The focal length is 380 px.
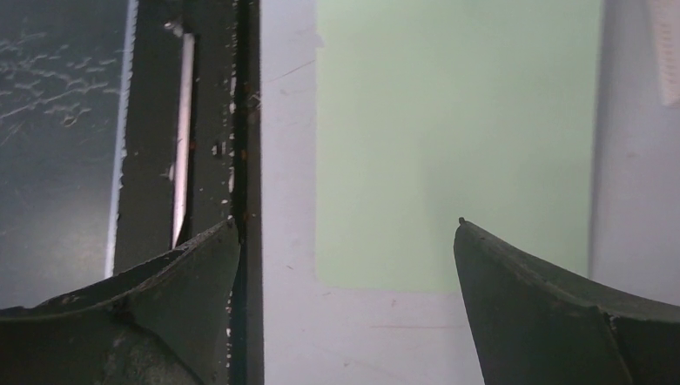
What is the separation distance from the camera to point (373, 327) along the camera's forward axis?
313 mm

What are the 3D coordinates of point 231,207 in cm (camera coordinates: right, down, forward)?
(-10.2, 1.4, 35.5)

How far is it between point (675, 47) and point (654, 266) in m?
0.177

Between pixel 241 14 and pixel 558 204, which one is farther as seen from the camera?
pixel 241 14

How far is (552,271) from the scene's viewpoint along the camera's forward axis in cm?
9.4

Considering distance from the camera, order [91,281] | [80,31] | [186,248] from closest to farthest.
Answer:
[186,248], [91,281], [80,31]

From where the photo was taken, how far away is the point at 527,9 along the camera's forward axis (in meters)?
0.285

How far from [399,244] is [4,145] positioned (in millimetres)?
436

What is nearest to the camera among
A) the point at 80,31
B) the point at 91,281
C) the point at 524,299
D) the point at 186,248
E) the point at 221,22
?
the point at 524,299

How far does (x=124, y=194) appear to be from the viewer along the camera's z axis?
37.5cm

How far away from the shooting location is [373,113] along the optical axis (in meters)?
0.313

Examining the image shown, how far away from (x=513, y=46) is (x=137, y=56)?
1.233ft

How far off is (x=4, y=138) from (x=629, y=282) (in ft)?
2.035

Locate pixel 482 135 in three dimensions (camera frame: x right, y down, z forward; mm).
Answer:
(116, -46, 300)

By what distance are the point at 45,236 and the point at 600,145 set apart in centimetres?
52.7

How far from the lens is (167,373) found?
3.58 inches

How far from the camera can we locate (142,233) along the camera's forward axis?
36.3 centimetres

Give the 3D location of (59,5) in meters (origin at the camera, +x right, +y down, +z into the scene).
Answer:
(-0.328, -0.219, 0.440)

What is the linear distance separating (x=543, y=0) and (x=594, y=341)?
30.2 cm

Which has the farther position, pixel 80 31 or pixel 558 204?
pixel 80 31

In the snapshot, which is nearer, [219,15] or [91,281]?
[91,281]

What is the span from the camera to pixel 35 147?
406mm

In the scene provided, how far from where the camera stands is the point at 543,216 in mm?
294
